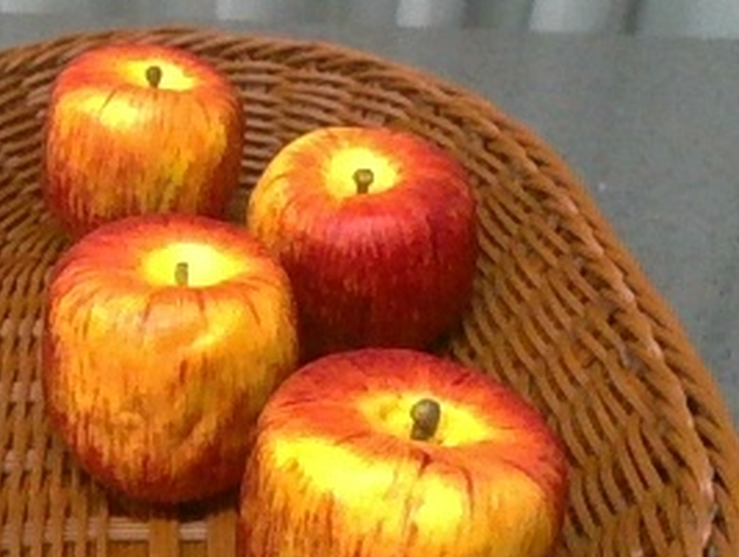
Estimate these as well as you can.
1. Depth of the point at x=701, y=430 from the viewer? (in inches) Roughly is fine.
10
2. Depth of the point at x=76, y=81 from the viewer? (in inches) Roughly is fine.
14
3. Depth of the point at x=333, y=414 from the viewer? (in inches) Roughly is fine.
9
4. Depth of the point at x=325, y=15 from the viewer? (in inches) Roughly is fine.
27
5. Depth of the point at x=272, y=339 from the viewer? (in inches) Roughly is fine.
11
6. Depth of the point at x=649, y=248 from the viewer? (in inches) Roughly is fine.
18
